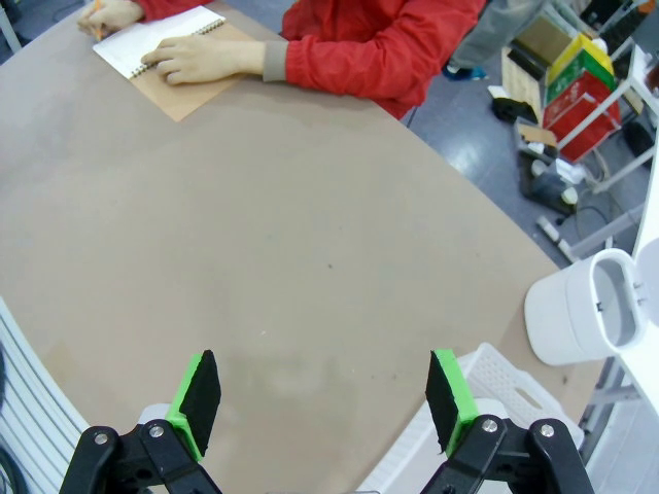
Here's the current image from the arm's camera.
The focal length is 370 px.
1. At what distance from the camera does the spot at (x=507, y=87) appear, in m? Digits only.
1.975
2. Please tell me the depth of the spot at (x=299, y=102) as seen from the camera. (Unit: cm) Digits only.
52.6
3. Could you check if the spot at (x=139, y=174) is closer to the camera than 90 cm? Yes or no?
Yes.
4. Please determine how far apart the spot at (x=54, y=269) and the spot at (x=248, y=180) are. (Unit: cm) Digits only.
28.3
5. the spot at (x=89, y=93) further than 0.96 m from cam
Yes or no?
No.
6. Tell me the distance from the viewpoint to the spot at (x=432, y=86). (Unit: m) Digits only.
1.834
